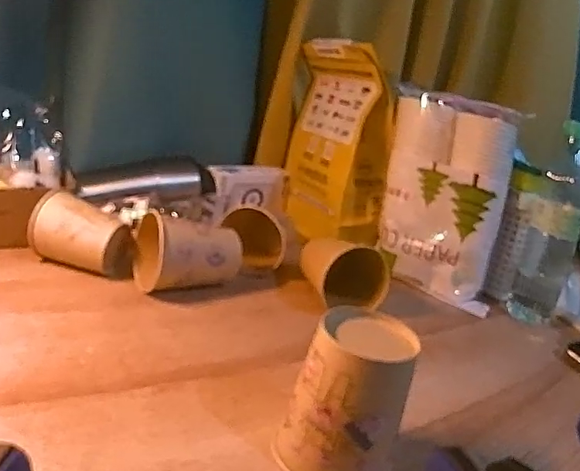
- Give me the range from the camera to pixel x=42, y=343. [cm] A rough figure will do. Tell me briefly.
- It's about 30 centimeters away.
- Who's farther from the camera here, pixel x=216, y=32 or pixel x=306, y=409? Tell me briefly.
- It would be pixel x=216, y=32.
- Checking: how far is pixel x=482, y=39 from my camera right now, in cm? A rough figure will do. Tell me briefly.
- Maybe 78 centimeters.
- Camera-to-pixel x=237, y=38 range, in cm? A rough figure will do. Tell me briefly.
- Estimated at 59 centimeters.
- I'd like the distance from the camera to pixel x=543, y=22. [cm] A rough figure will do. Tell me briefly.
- About 80 centimeters from the camera.
